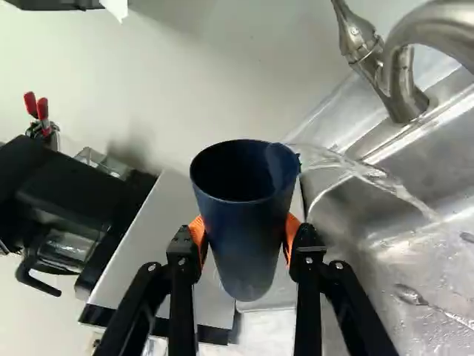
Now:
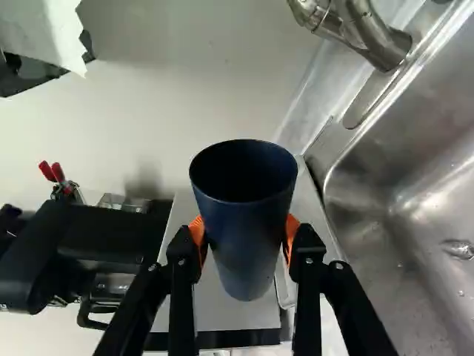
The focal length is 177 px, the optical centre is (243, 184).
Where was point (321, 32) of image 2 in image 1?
[357, 67]
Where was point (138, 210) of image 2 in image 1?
[114, 174]
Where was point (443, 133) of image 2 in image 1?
[424, 192]
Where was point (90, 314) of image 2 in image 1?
[31, 270]
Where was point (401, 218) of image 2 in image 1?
[367, 255]
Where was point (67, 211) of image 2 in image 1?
[39, 153]
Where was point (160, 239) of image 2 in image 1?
[134, 213]
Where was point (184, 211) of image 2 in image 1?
[166, 190]
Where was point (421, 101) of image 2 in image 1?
[417, 159]
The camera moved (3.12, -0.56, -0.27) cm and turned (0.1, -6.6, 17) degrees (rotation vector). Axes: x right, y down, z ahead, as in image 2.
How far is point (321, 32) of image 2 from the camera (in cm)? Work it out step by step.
Same point in image 1: (357, 67)
Lens distortion: small
Without the rotation = (357, 67) rotated by (-0.1, 6.6, -17) degrees = (344, 26)
Shift in x = 344 - 321 = 23 px
Pixels from centre = 344 - 243 = 101 px
Depth = (focal length · move right - pixels from centre · move ahead) / shift = (177 · 3.12 - 101 · (-0.27)) / 23 = (552.24 - (-27.27)) / 23 = 579.51 / 23 = 25.2 cm
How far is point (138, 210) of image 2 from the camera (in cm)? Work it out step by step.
Same point in image 1: (114, 174)
Lens distortion: small
Without the rotation = (114, 174) rotated by (-0.1, 6.6, -17) degrees = (145, 208)
Shift in x = 145 - 138 = 7 px, too small to triangulate
Depth by eye ≈ 52.0 cm
